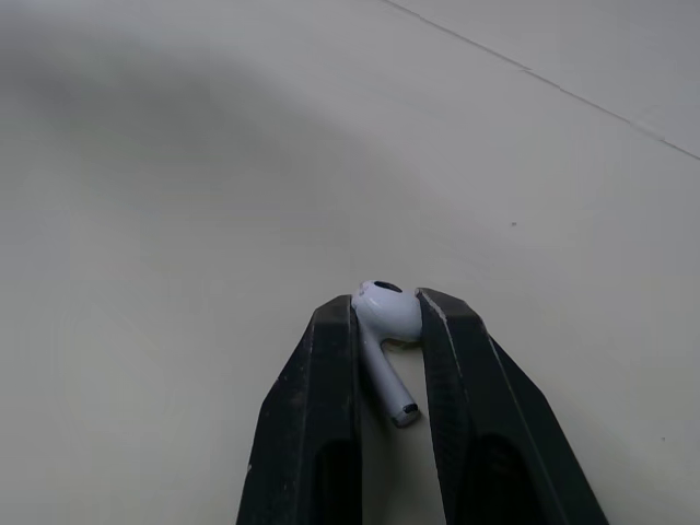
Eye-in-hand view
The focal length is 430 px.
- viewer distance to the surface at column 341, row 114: 16.1 cm.
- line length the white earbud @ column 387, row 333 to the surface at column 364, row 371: 1.0 cm.
